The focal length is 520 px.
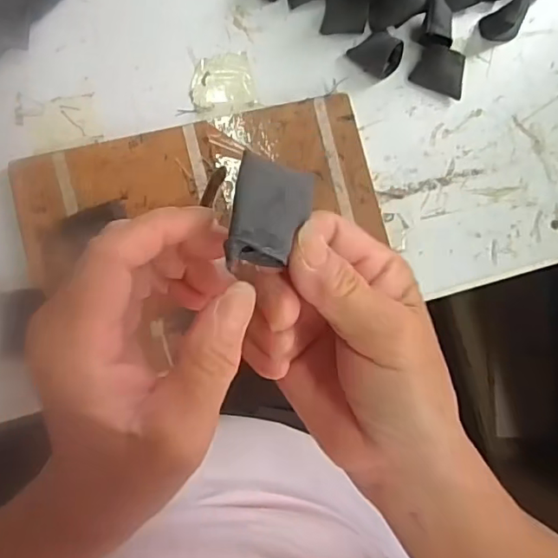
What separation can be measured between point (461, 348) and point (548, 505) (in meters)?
0.289

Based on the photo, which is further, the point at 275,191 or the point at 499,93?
the point at 499,93

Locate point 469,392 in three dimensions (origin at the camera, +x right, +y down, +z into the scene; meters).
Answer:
(0.373, 0.218, 1.164)

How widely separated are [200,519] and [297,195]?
0.736ft

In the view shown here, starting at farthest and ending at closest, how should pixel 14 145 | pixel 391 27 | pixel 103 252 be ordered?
pixel 391 27 > pixel 14 145 > pixel 103 252

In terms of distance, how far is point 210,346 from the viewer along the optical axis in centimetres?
17.5

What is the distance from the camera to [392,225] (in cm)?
44.4

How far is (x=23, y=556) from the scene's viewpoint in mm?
202

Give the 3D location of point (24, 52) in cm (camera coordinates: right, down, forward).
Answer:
(-19.7, -17.6, 36.4)

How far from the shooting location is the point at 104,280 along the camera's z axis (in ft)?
0.530

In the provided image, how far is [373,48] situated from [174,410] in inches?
14.03

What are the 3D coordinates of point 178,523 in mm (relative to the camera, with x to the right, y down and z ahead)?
(-61, 139, 320)

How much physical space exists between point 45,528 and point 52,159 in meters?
0.263

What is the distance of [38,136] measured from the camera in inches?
14.92

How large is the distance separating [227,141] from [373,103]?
0.131m

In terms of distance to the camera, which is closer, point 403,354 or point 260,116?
point 403,354

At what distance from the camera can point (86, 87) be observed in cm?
38.5

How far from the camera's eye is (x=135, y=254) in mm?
167

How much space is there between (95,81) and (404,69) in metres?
0.260

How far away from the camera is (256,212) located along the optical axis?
17.4 cm

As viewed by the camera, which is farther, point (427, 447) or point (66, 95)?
point (66, 95)

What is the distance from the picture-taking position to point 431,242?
1.495ft

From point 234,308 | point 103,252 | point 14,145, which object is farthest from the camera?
point 14,145
